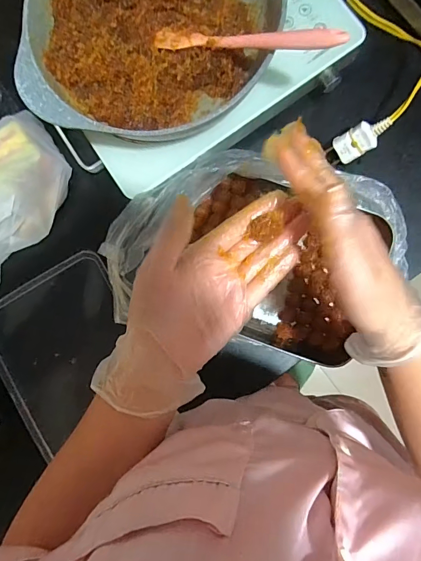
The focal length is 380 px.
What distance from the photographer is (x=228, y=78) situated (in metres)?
0.45

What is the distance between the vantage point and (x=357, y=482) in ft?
0.70

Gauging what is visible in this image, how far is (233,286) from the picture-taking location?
292 millimetres

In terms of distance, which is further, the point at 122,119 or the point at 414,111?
the point at 414,111

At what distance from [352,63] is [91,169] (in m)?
0.38

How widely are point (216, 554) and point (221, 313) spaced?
14.9 cm

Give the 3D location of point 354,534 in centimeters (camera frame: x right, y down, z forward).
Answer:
(7.2, 12.7, 19.2)

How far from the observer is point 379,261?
24.3 cm

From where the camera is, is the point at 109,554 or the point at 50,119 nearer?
the point at 109,554

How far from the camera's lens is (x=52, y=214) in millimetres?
529

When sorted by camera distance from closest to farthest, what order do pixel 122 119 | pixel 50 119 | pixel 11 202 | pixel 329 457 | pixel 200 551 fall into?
pixel 200 551 < pixel 329 457 < pixel 50 119 < pixel 122 119 < pixel 11 202

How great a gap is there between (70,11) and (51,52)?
0.167 feet

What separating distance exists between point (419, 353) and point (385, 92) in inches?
16.38

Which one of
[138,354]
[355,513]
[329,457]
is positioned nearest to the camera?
[355,513]

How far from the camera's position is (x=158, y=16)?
461 mm

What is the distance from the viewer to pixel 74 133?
501 mm

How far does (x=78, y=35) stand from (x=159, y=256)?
332 millimetres

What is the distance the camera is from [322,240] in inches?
9.40

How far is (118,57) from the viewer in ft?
1.44

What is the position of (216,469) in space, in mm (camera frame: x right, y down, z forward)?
(3, 111, 225)

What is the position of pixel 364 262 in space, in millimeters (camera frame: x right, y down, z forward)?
(96, -11, 238)

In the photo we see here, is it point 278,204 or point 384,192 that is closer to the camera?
point 278,204

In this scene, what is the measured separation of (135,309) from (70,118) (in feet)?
0.85
